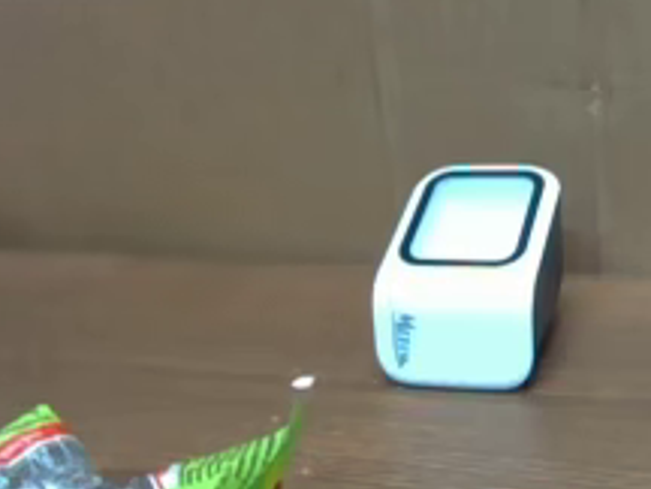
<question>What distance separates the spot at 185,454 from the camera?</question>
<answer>That's 51.5 cm.</answer>
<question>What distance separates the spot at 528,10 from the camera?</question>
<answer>That's 60.6 cm.</answer>
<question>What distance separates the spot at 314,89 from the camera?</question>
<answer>That's 70.4 cm.</answer>
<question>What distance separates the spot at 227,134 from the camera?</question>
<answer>That's 75.5 cm.</answer>
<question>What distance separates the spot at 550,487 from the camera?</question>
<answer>That's 42.9 cm.</answer>
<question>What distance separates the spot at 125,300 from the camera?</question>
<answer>That's 73.6 cm.</answer>
